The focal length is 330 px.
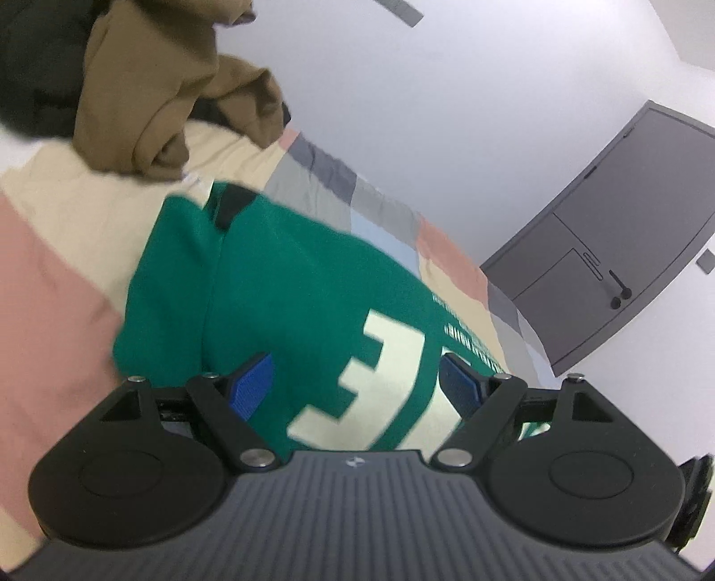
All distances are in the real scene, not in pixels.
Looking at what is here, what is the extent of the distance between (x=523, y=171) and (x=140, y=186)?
1.85 metres

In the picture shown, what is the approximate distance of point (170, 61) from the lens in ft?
0.95

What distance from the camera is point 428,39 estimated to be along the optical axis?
3.918ft

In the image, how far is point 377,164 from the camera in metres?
1.62

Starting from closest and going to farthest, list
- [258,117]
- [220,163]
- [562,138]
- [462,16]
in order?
[220,163], [258,117], [462,16], [562,138]

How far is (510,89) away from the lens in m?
1.33

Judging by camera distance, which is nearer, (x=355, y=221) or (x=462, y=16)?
(x=355, y=221)

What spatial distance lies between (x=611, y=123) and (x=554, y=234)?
850 millimetres

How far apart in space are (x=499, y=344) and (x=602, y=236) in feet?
3.67

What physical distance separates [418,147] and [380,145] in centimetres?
19.0

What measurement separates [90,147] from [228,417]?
337 mm

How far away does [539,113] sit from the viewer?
4.605 ft

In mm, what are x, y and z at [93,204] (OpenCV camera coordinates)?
(-247, -79, 227)

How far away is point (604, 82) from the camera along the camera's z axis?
1219mm

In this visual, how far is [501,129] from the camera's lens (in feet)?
4.87

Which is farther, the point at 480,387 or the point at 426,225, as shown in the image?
the point at 426,225

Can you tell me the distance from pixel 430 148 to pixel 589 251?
0.94 metres

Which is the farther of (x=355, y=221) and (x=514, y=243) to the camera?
(x=514, y=243)

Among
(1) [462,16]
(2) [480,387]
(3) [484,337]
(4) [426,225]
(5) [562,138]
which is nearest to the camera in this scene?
(2) [480,387]

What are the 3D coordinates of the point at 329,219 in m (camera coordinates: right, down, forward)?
(-0.051, -0.117, 0.543)

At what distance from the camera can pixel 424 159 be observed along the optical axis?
160.2cm

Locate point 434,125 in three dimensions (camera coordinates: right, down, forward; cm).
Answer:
(36.3, -81.2, 148.3)

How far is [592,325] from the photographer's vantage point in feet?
3.77
